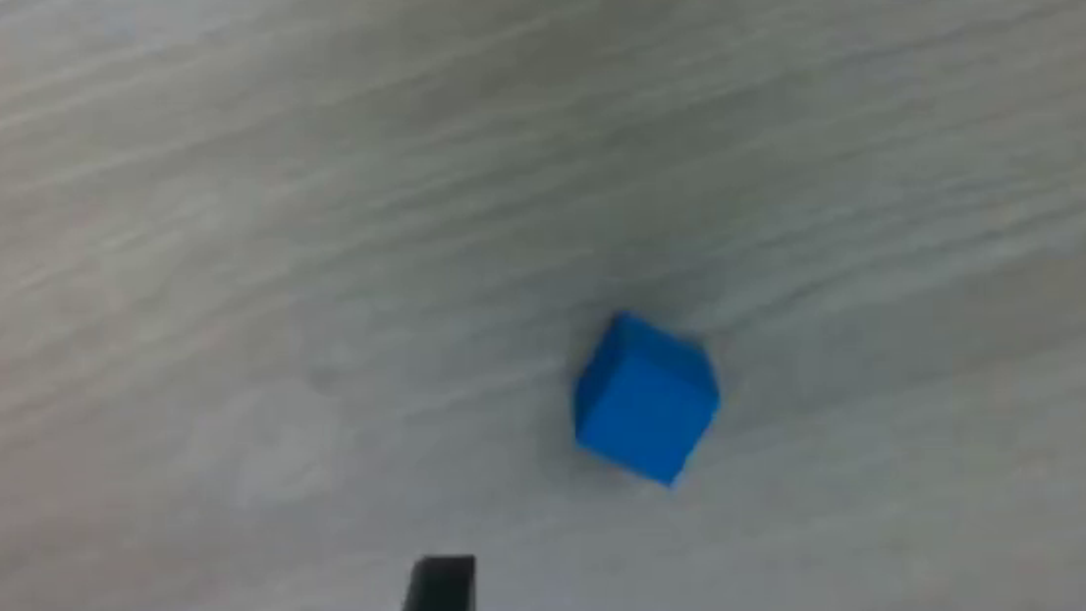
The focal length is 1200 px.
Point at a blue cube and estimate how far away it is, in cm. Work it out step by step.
Position in the image: (647, 391)
Edge pixels: (615, 460), (675, 339)
Apparent size = sqrt((675 - 615)^2 + (460 - 339)^2) = 135 px
Physical size ≈ 3.3 cm
Distance = focal length * physical size / apparent size = 1200 * 3.3 / 135 = 29.3 cm
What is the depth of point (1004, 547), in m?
0.315
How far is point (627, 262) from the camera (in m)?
0.293
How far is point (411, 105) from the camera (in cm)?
28.3
